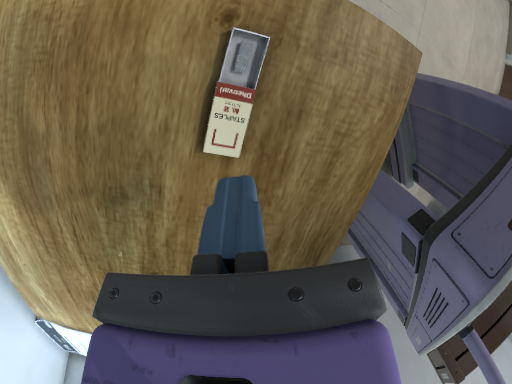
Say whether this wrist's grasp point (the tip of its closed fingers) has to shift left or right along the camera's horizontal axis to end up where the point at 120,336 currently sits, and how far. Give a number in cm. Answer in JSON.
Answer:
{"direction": "left", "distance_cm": 3.2}

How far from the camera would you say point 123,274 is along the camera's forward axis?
0.067 meters

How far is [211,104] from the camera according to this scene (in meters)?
0.174

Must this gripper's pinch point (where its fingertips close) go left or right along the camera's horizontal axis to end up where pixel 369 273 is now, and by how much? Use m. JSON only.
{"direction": "right", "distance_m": 0.044}

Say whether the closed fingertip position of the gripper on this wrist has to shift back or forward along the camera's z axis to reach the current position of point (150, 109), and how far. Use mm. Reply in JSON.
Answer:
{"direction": "forward", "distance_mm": 34}

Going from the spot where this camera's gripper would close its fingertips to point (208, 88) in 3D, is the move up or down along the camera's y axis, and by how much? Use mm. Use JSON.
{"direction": "up", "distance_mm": 90}

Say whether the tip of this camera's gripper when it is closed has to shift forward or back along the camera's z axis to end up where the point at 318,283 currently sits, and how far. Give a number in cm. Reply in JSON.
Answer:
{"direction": "back", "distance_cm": 7.1}

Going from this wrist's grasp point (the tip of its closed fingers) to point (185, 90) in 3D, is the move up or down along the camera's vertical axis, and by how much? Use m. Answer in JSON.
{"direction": "up", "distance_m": 0.089}

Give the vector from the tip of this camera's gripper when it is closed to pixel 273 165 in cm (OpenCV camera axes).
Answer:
(2.6, -3.2, 8.4)

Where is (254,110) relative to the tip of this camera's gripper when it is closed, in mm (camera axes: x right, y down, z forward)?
(8, -76, 53)

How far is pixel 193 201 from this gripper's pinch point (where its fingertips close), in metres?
0.104

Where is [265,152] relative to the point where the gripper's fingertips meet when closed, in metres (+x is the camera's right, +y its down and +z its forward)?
(0.018, -0.043, 0.076)

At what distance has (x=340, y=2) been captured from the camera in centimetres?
13.9

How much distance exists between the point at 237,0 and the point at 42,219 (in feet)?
1.056

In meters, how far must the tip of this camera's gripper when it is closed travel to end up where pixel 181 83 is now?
0.111

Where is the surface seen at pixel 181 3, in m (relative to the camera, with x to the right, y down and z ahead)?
(-0.058, -0.147, 0.124)

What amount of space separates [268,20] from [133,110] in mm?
135

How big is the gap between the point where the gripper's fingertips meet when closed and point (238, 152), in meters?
0.070

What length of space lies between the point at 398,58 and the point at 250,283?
0.253m

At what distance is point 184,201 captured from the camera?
218mm
